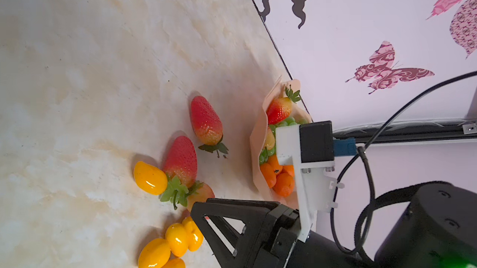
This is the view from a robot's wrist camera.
Prompt: the move from the strawberry at (206,122) to the fruit bowl at (258,136) in camera left/right, up/down, forward/back? Use cm. Positive means right and up and forward. Format: JSON
Response: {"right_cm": 7.6, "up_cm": -0.8, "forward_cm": 6.6}

Prompt: Does the strawberry at (206,122) stay within the width that fits between gripper fingers opened to 2cm? Format: JSON
Response: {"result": false}

